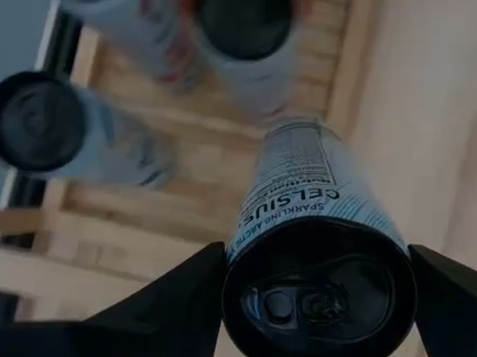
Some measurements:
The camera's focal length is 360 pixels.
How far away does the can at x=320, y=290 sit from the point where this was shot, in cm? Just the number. 9.6
